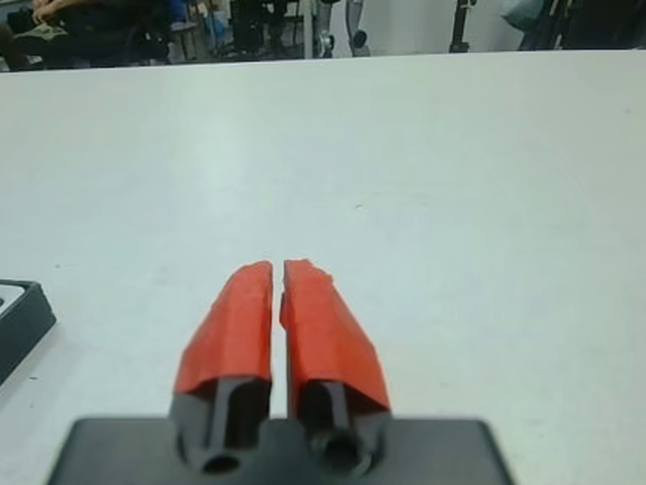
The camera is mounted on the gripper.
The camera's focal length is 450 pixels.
Q: How far off is point (181, 127) from whoever took this picture?
(1) 27.7 inches
(2) 17.7 inches
(3) 43.2 inches
A: (2)
Q: Checking: how far is point (94, 384) from my camera right now?
(1) 5.9 inches
(2) 2.3 inches
(3) 3.7 inches
A: (1)
Q: If you stretched a string from point (420, 85) straight to point (539, 346), how long would it be?
(1) 17.3 inches
(2) 29.5 inches
A: (1)
Q: Tell me the distance between the camera and point (504, 425).
(1) 10.7 inches
(2) 5.3 inches
(3) 43.3 inches
(4) 21.5 inches
A: (2)
Q: Camera-to-point (539, 346) range?
(1) 3.2 inches
(2) 6.6 inches
A: (2)
Q: Camera distance of point (43, 265)?
(1) 38.0 inches
(2) 8.8 inches
(3) 18.2 inches
A: (2)
